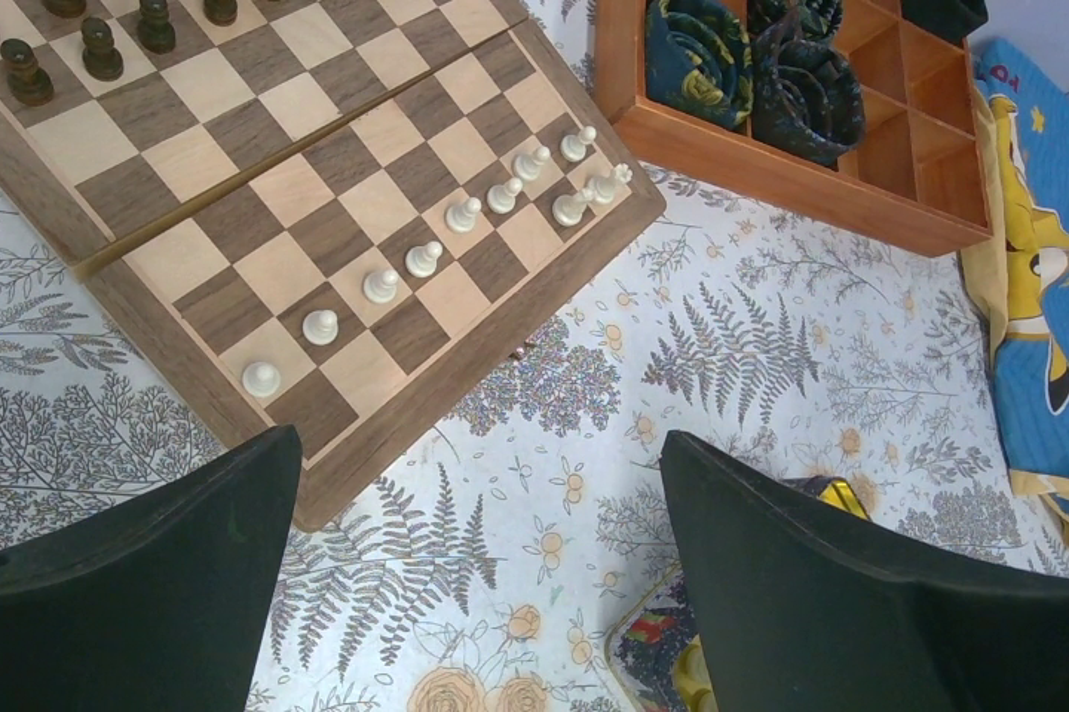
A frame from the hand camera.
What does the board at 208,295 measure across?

Approximately 0.141 m.

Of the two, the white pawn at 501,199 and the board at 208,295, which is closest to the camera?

The board.

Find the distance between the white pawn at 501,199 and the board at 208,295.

Approximately 0.155 m.

